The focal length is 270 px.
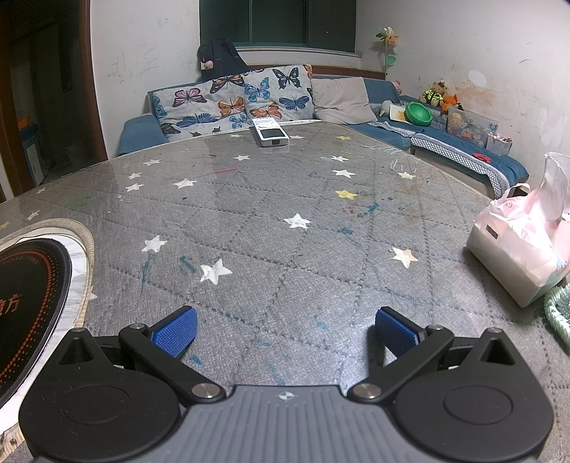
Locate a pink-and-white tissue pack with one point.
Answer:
[525, 247]

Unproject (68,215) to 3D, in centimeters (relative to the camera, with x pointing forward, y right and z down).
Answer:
(25.7, -26.5, -2.3)

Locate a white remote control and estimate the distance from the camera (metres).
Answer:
[270,133], 0.427 metres

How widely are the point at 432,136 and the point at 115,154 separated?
239.8 centimetres

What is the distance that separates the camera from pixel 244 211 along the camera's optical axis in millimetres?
246

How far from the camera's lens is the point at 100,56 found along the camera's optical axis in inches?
48.72

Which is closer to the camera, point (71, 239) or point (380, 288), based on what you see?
point (380, 288)

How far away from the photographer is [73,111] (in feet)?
4.763

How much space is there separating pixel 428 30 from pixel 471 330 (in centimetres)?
307.4

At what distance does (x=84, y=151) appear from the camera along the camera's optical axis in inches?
67.50

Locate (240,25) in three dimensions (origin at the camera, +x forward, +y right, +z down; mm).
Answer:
(2174, -454, -2097)

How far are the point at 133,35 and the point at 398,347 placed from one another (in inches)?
83.72

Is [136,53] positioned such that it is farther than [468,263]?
Yes

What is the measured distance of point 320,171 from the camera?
329 mm

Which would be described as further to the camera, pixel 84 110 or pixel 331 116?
pixel 331 116

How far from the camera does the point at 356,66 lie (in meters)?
2.863

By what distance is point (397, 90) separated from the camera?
8.348 feet

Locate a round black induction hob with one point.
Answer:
(24, 302)

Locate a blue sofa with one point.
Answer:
(381, 133)

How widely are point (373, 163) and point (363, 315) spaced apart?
0.261m

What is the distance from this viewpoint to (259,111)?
1753mm
